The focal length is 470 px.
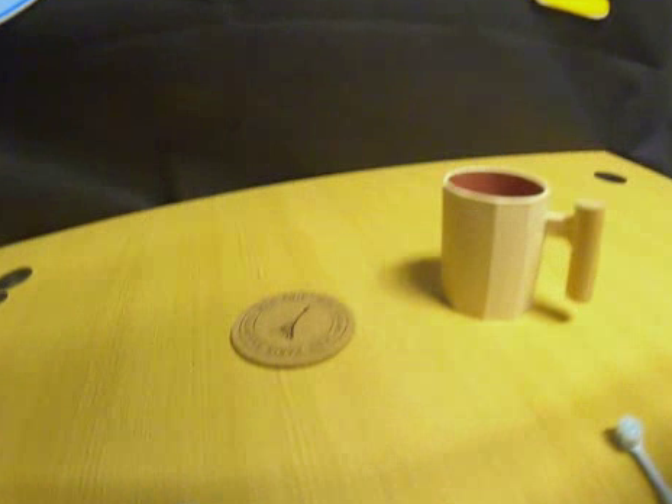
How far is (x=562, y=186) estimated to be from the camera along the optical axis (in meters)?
0.592

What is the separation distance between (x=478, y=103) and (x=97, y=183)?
0.542 metres

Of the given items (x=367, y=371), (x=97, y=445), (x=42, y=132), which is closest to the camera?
(x=97, y=445)

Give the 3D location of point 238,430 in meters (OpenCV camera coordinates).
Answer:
(-0.051, 0.110, 0.230)

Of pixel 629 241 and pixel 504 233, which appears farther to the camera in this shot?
pixel 629 241

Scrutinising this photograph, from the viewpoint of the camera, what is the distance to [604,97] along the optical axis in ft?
2.286

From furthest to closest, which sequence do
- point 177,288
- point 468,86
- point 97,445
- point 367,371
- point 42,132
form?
1. point 468,86
2. point 42,132
3. point 177,288
4. point 367,371
5. point 97,445

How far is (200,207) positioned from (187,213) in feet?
0.066

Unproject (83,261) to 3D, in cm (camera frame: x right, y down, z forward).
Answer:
(-28.6, 0.5, 47.4)

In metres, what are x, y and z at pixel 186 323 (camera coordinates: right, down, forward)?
(-0.116, 0.062, 0.341)

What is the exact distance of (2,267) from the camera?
0.482m

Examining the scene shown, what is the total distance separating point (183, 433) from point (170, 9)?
488 mm

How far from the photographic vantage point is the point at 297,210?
547mm

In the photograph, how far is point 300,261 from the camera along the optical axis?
0.422 metres

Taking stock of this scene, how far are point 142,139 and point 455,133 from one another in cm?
43.2

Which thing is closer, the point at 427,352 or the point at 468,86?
the point at 427,352

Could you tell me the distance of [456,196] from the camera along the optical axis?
0.290 meters

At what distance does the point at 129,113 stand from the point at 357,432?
1.588ft

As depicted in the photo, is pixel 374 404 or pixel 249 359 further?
pixel 249 359

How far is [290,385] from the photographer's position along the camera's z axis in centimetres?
26.5

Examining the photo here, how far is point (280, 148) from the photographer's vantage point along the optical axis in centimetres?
60.9

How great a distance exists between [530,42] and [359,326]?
1.921 ft

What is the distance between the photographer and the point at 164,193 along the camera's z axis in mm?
594
